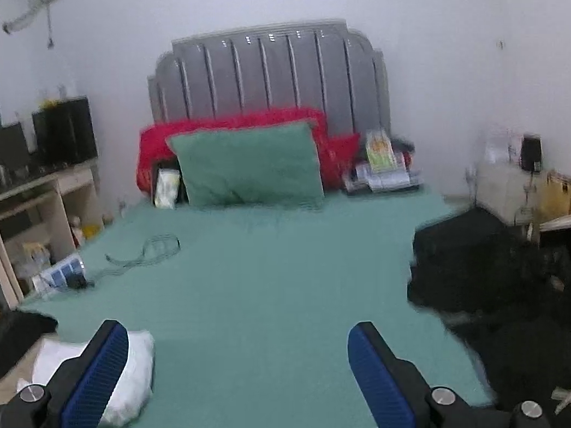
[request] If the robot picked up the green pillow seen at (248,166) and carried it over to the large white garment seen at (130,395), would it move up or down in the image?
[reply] Down.
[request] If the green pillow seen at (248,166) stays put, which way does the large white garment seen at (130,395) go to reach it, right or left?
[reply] Right.
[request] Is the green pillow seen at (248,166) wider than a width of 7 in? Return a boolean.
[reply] True
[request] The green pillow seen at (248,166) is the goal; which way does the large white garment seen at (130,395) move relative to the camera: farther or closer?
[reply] Farther.
